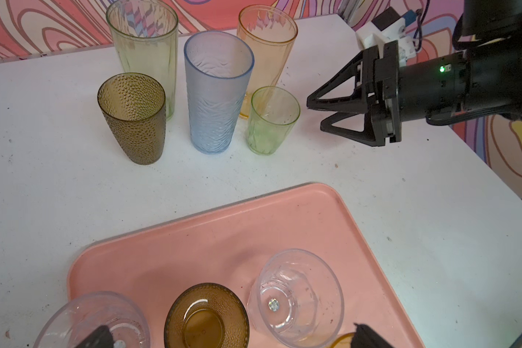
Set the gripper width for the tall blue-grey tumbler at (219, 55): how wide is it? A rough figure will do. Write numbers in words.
seven centimetres
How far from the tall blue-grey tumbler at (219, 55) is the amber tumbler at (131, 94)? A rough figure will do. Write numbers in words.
thirteen centimetres
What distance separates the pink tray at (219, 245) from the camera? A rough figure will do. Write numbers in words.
thirty-three centimetres
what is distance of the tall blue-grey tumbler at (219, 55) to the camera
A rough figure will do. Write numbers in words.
thirty-three centimetres
